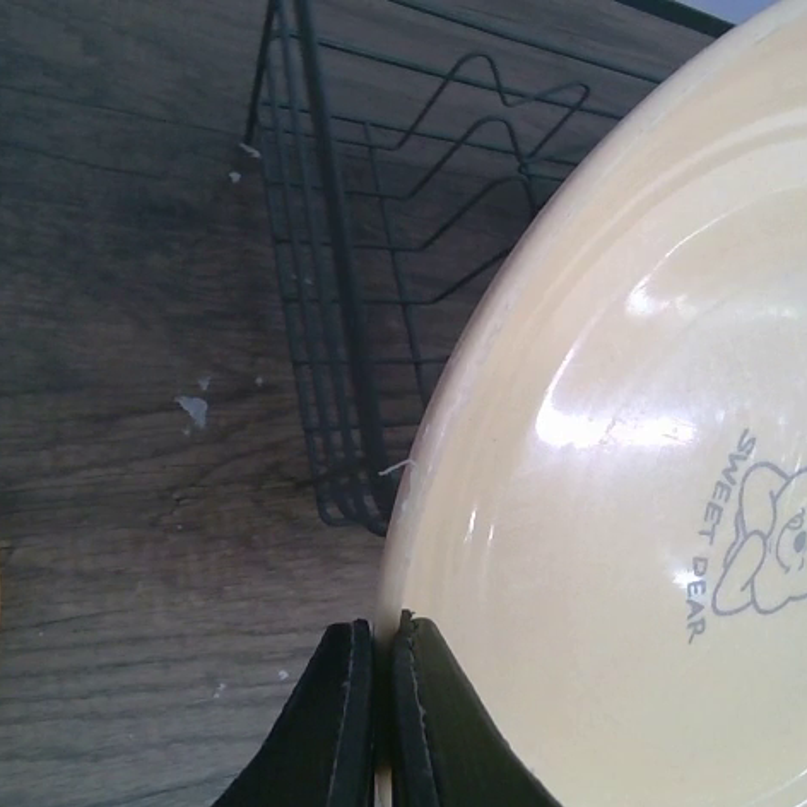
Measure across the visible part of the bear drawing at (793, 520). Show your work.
Physical span ≈ 3.2 cm
Edges: (770, 613), (806, 469)
Apparent span = √((806 − 770)² + (613 − 469)²) = 148 px
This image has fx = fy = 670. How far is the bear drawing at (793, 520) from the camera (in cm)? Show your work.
Distance = focal length × physical span / apparent span = 670 × 3.2 / 148 = 14.5 cm
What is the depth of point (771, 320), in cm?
12.2
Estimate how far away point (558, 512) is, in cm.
11.4
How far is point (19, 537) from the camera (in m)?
0.242
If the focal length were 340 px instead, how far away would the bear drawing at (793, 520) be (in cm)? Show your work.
Distance = focal length × physical span / apparent span = 340 × 3.2 / 148 = 7.4 cm
